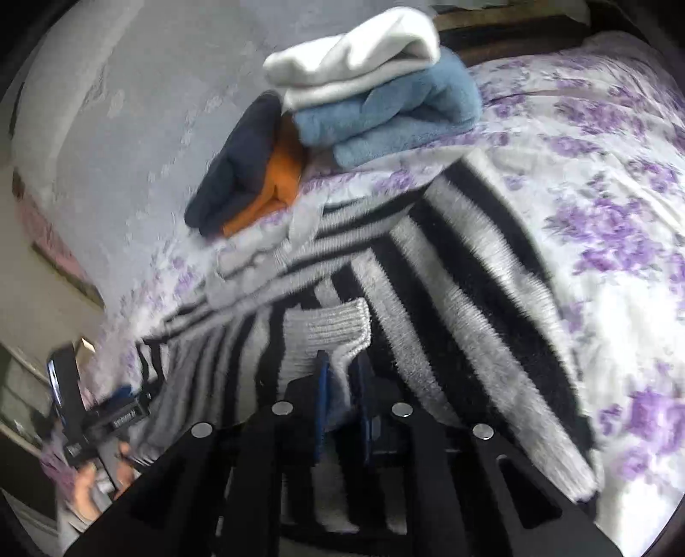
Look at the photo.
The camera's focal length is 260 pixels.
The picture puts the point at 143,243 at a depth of 28.4 inches.
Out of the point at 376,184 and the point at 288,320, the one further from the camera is the point at 376,184.
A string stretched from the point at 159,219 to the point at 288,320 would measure 31.3 inches.
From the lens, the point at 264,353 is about 5.9 inches away.
